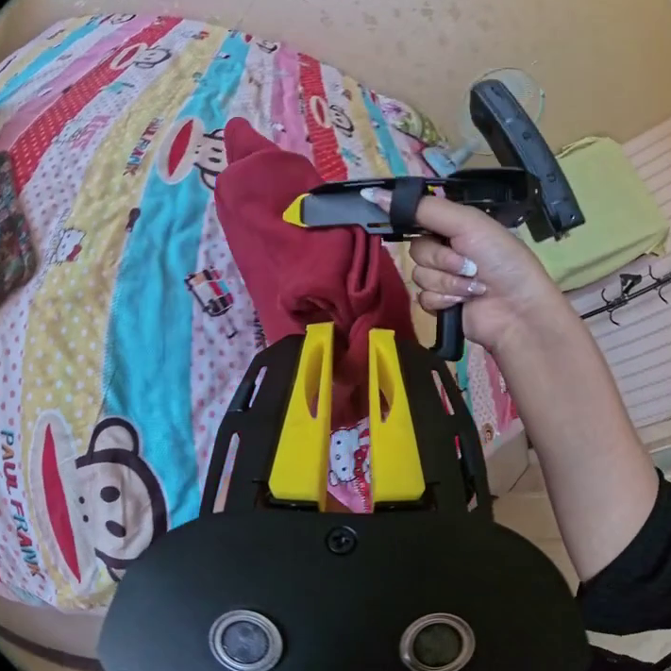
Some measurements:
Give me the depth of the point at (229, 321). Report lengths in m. 0.333 m.
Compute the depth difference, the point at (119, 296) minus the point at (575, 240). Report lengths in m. -0.967 m.
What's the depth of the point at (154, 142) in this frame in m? 0.316 m.
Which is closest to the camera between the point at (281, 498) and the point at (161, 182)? The point at (281, 498).
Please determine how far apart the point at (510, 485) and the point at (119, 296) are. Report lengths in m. 2.512 m.
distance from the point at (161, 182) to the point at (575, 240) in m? 2.072 m.
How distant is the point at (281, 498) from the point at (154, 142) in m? 0.532 m.
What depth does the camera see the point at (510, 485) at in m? 1.659 m.
